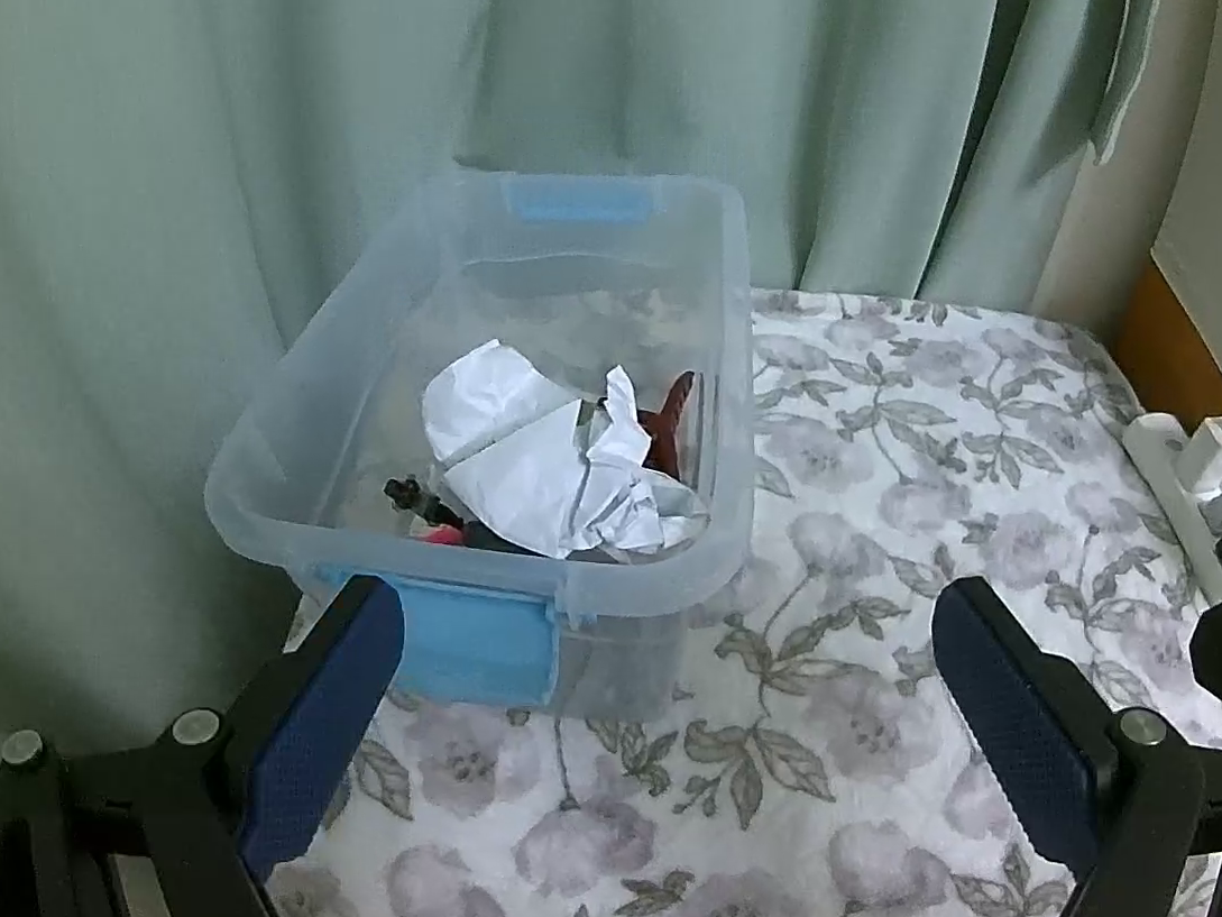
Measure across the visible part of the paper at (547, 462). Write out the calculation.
Real size ≈ 6.5 cm
Edges: (468, 509), (635, 412)
Apparent size = √((635 - 468)² + (509 - 412)²) = 193 px
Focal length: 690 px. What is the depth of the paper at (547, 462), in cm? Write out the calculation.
Distance from the camera = focal length × real size / apparent size = 690 × 6.5 / 193 = 23.2 cm
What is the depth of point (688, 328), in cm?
57.6
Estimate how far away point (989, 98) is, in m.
0.458
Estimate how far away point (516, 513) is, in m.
0.212
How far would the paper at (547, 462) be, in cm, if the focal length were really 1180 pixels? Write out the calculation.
Distance from the camera = focal length × real size / apparent size = 1180 × 6.5 / 193 = 39.7 cm
